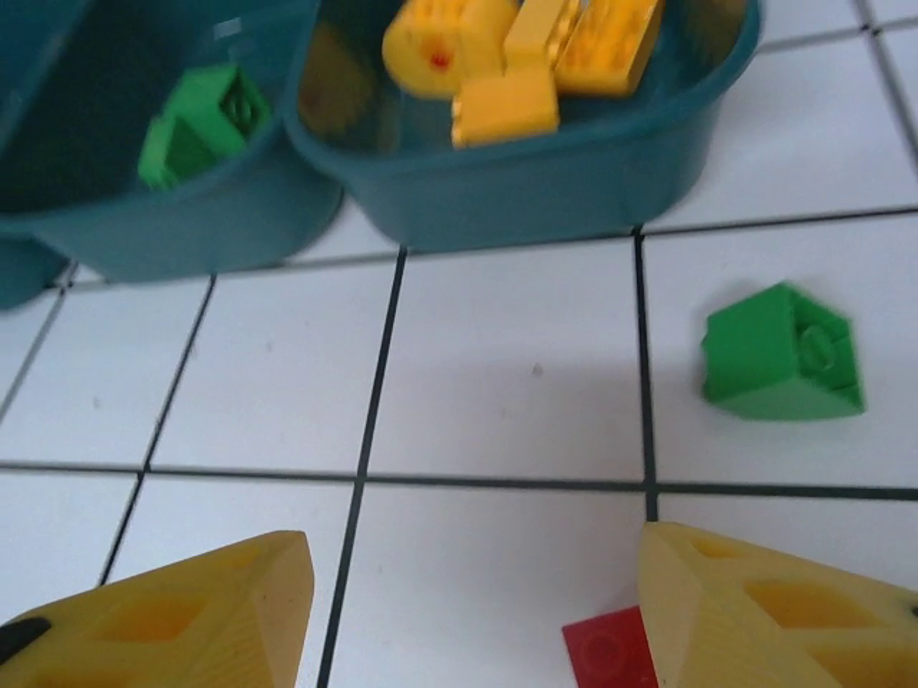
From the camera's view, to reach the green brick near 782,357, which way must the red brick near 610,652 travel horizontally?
Right.
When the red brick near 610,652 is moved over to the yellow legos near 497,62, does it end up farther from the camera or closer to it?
Farther.
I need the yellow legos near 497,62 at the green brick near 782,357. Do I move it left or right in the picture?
Right.
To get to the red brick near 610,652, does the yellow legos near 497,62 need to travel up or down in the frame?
Down.
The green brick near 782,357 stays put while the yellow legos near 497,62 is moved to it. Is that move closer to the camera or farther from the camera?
Closer.
